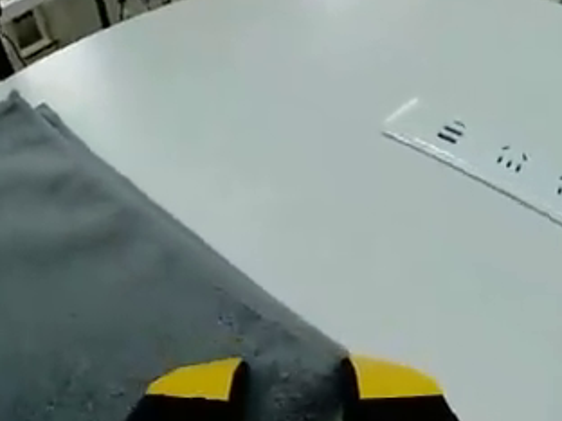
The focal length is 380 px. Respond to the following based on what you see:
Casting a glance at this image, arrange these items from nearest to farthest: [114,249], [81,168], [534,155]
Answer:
[114,249], [534,155], [81,168]

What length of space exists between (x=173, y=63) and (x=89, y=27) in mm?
2914

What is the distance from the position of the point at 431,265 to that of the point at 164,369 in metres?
0.12

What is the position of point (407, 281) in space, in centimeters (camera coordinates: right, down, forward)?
(5.4, 3.1, 15.6)

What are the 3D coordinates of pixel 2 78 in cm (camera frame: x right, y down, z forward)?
(-55.9, -25.7, 58.2)

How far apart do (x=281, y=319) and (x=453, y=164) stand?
136 millimetres

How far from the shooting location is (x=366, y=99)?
261 millimetres

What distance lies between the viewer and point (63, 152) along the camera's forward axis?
249 mm

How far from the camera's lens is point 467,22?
0.39 m

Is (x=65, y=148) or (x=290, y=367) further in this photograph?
(x=65, y=148)

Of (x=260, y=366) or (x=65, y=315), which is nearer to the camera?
(x=260, y=366)

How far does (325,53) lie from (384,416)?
311 mm

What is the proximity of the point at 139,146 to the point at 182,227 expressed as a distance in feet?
0.29

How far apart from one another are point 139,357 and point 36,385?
5.1cm

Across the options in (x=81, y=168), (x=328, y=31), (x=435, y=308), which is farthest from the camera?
(x=328, y=31)

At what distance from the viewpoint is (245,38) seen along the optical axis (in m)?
0.37

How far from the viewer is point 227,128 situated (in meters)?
0.25

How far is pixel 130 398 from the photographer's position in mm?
124

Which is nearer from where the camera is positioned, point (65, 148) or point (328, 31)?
point (65, 148)

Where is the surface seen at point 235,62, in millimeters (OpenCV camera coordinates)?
(-42, -134, 325)

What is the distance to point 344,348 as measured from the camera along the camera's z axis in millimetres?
137

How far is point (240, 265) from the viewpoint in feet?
0.56

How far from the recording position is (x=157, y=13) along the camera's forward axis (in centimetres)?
49.8
